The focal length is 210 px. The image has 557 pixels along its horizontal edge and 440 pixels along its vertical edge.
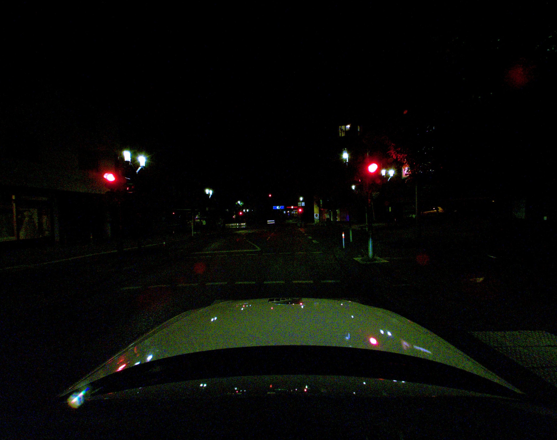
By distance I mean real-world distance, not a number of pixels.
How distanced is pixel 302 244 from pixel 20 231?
51.0 feet

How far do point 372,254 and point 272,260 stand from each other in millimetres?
3477

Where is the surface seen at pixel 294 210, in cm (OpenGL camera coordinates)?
(382, 264, -6347)

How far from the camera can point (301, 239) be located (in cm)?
1483

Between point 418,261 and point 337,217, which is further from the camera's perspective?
point 337,217

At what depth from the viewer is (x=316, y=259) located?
24.9ft

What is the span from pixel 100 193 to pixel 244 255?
13.9 meters

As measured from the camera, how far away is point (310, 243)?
12380mm

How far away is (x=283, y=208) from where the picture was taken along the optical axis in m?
62.5

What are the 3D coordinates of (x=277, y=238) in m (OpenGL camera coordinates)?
(-0.39, -1.53, -16.09)

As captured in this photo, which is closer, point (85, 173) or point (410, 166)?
point (410, 166)

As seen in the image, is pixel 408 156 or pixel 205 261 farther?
pixel 205 261

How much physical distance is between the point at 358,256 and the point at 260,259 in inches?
144

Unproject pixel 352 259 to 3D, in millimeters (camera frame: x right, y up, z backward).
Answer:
(2400, -1389, -7173)

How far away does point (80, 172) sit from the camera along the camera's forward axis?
46.4ft

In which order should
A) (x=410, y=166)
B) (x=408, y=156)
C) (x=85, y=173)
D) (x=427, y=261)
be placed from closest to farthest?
(x=408, y=156) → (x=410, y=166) → (x=427, y=261) → (x=85, y=173)

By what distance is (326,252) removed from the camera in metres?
9.16

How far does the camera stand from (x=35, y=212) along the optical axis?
13.1 m

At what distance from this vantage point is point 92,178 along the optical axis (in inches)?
589

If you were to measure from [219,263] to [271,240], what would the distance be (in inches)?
298

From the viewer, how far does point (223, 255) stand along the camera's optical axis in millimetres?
9096

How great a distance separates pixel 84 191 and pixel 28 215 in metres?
2.98

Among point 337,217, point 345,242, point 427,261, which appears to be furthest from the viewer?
point 337,217
